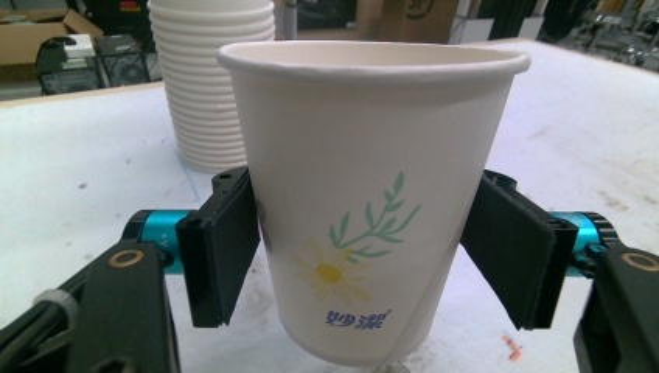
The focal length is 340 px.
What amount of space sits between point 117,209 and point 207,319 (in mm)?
159

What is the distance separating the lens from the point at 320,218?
0.240 ft

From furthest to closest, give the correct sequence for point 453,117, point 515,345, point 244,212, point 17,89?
1. point 17,89
2. point 515,345
3. point 244,212
4. point 453,117

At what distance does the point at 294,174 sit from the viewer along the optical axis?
7.0 cm

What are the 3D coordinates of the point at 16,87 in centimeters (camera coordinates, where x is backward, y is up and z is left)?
(-180.8, 53.1, 169.0)

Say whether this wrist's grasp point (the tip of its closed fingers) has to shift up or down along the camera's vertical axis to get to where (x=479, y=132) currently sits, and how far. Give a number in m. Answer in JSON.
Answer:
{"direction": "up", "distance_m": 0.018}

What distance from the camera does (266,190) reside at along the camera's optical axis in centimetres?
8.0

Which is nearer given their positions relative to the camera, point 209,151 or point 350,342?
point 350,342

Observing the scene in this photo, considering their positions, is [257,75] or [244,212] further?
[244,212]

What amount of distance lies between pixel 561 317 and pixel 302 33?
2823mm

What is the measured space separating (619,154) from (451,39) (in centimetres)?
218.2

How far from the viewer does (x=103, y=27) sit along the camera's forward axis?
2.203 meters

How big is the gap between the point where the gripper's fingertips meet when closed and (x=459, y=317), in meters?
0.086

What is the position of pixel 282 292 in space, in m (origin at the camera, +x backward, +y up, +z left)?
(-0.096, -0.030, 0.014)

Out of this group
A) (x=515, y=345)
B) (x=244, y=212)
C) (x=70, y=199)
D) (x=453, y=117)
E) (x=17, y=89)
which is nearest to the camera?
(x=453, y=117)

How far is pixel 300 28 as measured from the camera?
2.634 m

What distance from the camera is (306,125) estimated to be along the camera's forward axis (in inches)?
2.45

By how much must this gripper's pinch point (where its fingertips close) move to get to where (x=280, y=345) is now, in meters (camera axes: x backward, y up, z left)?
(-0.027, -0.059, 0.030)

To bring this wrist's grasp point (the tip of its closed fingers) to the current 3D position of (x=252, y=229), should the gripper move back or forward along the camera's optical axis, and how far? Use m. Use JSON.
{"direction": "back", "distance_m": 0.018}

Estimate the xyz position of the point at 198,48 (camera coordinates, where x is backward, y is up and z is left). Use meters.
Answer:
(-0.182, 0.075, 0.071)

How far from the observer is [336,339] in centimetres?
9.2

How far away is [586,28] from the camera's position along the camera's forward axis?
3.447 meters

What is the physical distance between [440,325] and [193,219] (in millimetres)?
126

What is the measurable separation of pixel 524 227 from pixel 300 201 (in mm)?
51

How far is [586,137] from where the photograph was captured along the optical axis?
1.034ft

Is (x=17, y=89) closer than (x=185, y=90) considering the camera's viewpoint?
No

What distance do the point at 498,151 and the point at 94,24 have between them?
8.960 ft
